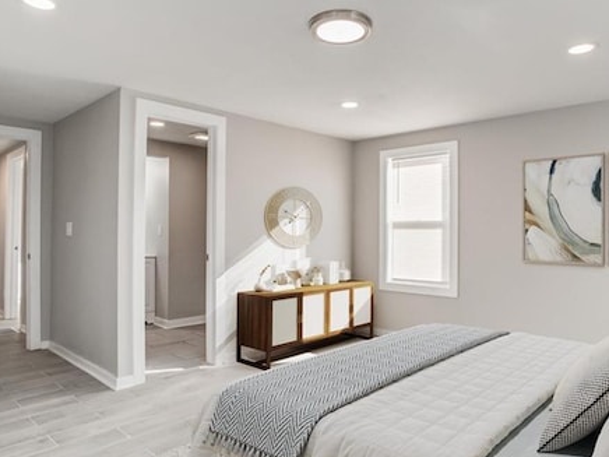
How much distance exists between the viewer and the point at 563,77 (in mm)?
3254

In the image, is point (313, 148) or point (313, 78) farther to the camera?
point (313, 148)

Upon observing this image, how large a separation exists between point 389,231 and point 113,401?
132 inches

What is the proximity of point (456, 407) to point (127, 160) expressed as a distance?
315 cm

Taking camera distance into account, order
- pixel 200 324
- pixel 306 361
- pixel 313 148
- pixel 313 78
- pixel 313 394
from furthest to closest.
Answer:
pixel 200 324, pixel 313 148, pixel 313 78, pixel 306 361, pixel 313 394

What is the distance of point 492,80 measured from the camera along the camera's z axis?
3342 mm

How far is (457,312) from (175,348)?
3007mm

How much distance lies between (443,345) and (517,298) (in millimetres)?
2209

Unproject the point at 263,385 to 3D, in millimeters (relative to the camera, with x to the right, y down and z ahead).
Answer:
(-171, 660, 1939)

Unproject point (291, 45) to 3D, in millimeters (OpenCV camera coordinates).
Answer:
(-77, -1112, 2792)

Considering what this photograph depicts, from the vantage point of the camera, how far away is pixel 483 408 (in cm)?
166

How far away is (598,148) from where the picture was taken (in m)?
3.80

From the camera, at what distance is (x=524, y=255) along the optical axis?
4.23m

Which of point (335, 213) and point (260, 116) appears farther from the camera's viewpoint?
point (335, 213)

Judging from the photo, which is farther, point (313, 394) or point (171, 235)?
point (171, 235)

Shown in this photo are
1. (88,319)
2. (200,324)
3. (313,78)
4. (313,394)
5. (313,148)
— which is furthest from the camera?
(200,324)

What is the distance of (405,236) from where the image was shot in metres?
5.25

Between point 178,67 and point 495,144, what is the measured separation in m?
3.03

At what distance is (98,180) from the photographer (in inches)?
160

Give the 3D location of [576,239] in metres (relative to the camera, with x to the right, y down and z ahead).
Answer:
(2.37, 0.10, 3.89)

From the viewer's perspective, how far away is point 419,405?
170cm

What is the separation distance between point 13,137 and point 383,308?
4.38 metres

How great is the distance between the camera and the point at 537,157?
4.16 m
